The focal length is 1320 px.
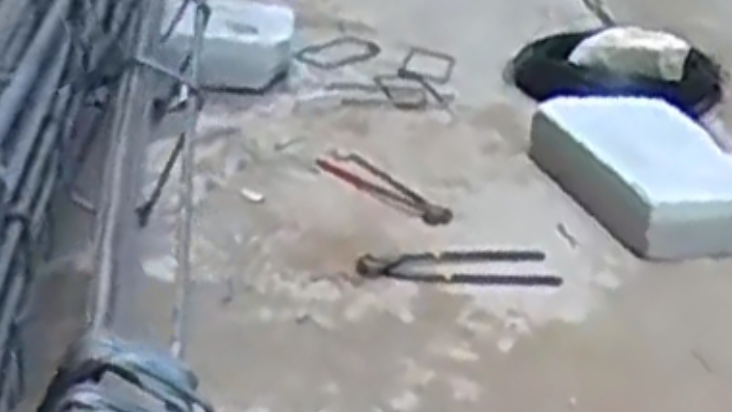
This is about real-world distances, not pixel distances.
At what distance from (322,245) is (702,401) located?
0.430 metres

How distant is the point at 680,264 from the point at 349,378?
0.451m

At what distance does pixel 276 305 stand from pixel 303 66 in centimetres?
71.3

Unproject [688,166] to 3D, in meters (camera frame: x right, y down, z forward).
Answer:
(0.367, -0.045, 1.486)

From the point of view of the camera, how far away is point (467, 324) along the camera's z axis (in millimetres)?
1264

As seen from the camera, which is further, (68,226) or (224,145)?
(224,145)

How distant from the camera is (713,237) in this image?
1.402m

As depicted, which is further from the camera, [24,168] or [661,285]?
[661,285]

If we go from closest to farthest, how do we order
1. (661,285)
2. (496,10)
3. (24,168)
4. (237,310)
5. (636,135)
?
(24,168) → (237,310) → (661,285) → (636,135) → (496,10)

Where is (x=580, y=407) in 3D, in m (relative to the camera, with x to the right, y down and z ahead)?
(0.186, 0.175, 1.136)

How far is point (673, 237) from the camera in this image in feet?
4.566

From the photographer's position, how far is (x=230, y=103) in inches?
69.83

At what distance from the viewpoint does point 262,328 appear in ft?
3.940

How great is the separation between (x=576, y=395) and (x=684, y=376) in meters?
0.118

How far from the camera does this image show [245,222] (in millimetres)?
1413

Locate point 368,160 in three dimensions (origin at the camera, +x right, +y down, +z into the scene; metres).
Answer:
(0.004, -0.054, 1.574)

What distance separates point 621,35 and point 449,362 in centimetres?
79.7

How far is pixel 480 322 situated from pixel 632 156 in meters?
0.332

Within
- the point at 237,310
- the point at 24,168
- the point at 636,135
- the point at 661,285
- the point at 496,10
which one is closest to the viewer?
the point at 24,168

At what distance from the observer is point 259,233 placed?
4.576 feet

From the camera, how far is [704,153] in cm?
154.5

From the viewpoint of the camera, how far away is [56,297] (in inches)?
45.03

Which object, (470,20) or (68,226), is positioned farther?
(470,20)
